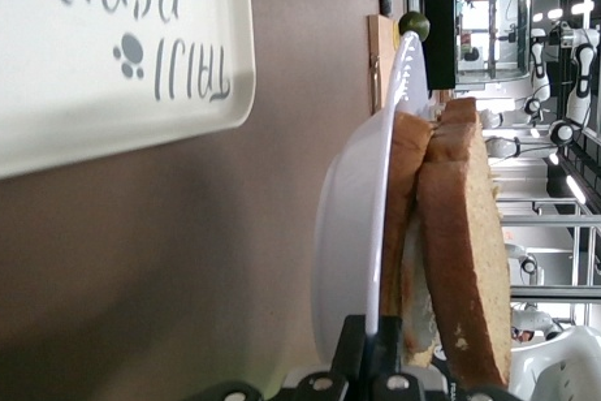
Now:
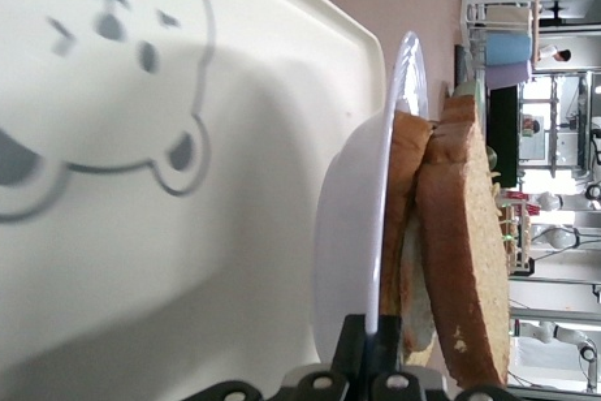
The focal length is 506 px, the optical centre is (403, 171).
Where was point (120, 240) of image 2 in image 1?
out of view
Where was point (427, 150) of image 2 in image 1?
moved
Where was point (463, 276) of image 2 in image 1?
moved
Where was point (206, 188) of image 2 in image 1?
out of view
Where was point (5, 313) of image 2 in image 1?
out of view
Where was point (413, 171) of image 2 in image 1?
moved
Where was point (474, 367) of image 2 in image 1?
moved
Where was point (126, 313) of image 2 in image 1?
out of view
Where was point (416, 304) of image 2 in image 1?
moved
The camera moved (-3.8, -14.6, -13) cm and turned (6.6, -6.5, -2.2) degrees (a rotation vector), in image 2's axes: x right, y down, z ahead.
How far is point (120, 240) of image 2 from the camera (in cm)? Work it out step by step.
Match in image 1: out of view, so can't triangulate
Estimated depth ≈ 16.7 cm
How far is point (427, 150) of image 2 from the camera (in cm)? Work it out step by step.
Match in image 1: it moved, so can't triangulate
Estimated depth ≈ 20.0 cm
